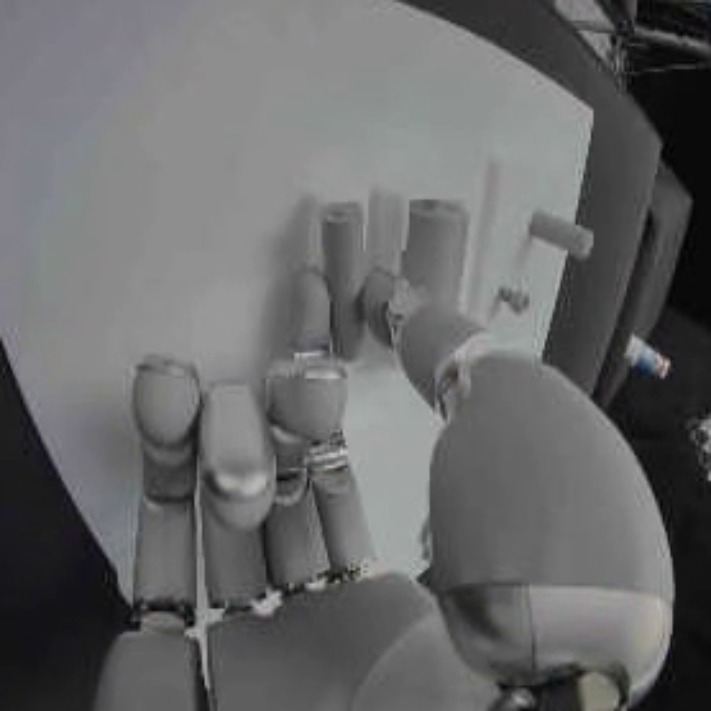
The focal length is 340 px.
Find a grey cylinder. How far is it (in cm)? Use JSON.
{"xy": [433, 262], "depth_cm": 13.5}
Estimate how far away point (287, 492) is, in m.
0.100
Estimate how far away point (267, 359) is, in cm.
13.7
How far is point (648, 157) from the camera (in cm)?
41.7
